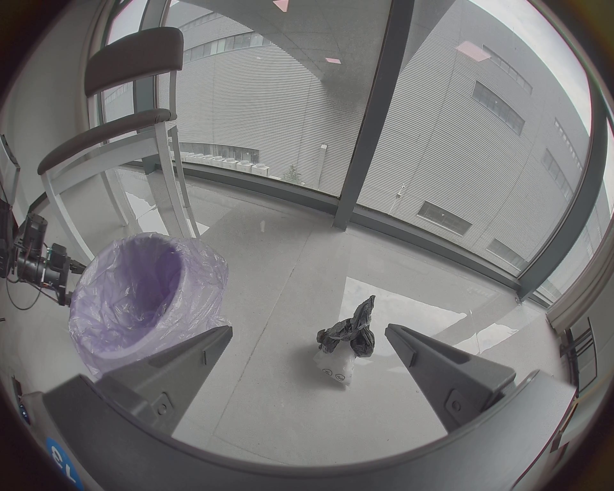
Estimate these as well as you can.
Along the optical axis, pixel 334,322 is offset behind pixel 348,334 by 14 cm.
Measured point to point, pixel 334,322 and pixel 348,334 are 15 cm apart.
